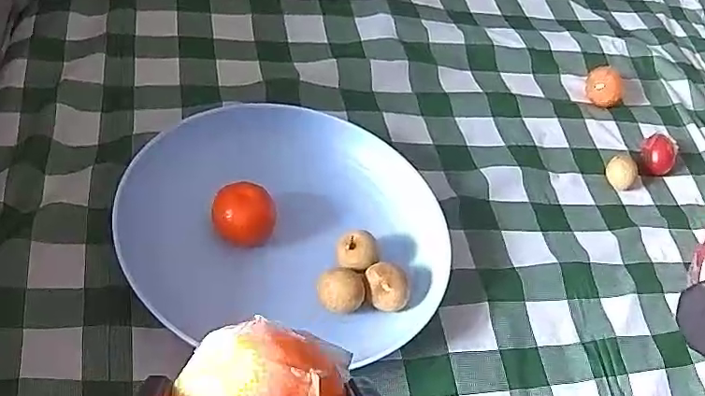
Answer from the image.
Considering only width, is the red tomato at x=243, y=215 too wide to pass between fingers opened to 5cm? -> no
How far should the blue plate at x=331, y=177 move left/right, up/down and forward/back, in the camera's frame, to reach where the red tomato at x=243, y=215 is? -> 5.6cm to the left, then 2.5cm down, then 5.2cm back
